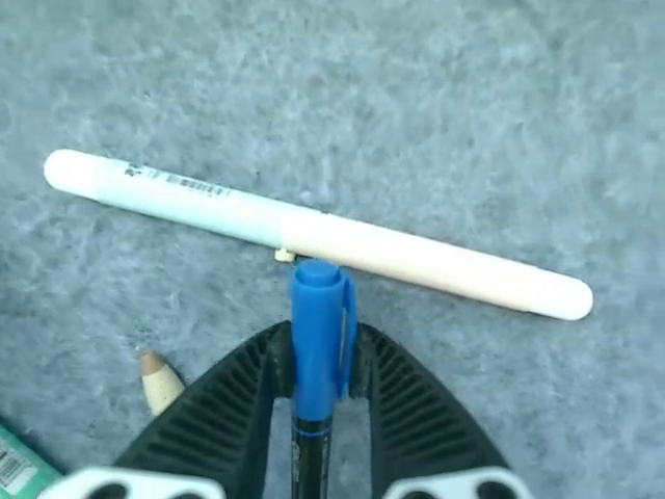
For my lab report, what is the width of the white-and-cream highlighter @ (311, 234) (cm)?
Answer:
1.2 cm
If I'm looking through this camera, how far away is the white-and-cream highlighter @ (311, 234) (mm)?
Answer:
117 mm
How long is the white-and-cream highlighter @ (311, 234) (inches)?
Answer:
5.7 in
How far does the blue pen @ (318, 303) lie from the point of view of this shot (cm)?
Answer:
10.8 cm
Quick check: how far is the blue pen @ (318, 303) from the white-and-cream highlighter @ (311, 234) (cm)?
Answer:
1.9 cm
